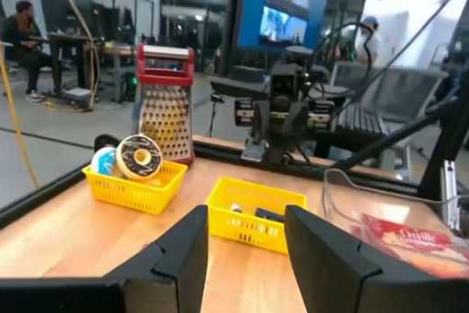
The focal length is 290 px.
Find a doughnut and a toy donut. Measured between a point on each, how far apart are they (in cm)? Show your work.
Doughnut: pixel (102, 166), depth: about 48.7 cm
Toy donut: pixel (140, 158), depth: about 51.8 cm
Offset across the image: about 5.7 cm
Depth offset = 51.8 - 48.7 = 3.1 cm
Total distance = sqrt(offset across the image^2 + depth offset^2) = sqrt(5.7^2 + 3.1^2) = 6.5 cm
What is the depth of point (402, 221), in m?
0.559
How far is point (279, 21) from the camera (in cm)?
116.6
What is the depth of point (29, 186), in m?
2.076
